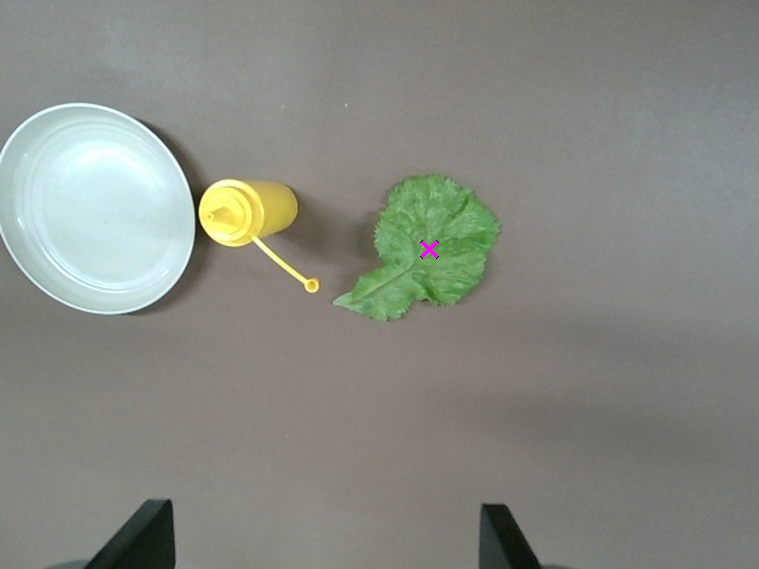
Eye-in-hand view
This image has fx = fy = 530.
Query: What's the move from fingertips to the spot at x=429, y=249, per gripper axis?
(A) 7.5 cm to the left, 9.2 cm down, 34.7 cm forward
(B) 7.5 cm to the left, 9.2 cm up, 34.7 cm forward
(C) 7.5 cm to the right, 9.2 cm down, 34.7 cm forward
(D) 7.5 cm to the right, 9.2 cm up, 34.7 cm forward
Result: (D)
